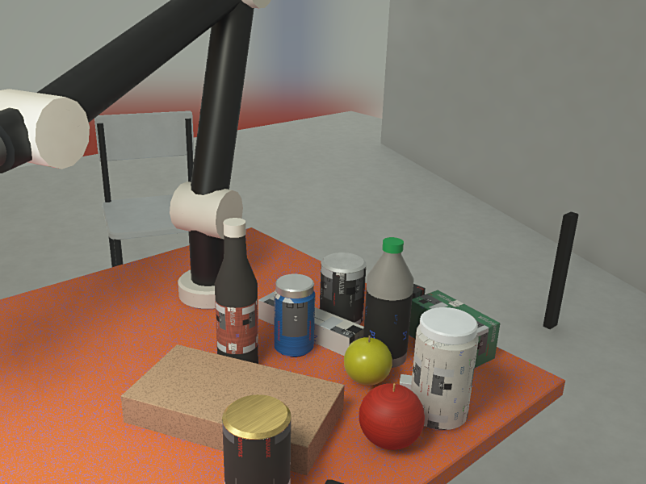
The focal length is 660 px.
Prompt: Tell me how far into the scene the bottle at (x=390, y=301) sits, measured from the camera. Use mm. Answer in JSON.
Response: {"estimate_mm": 951}

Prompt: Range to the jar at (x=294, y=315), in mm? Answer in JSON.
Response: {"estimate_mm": 979}

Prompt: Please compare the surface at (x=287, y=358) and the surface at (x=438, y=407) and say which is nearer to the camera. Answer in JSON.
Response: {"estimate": "surface at (x=438, y=407)"}

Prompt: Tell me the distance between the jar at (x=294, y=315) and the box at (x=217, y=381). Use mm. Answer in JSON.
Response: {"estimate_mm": 158}

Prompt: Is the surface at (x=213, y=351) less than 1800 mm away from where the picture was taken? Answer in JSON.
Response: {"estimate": true}

